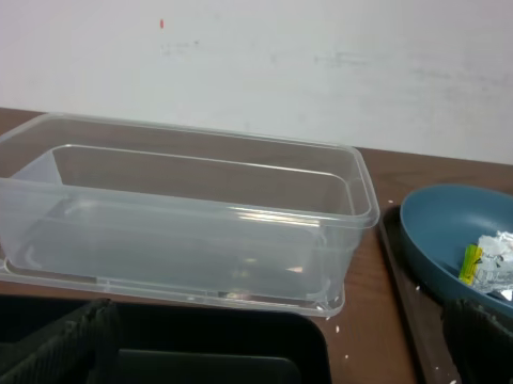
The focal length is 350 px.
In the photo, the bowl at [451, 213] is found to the right of the gripper.
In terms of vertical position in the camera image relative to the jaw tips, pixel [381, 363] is further down.
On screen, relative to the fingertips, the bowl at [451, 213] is higher.
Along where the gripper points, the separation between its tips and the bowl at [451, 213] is 30 cm.
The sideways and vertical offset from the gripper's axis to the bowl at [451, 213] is 21 cm to the right and 14 cm down.
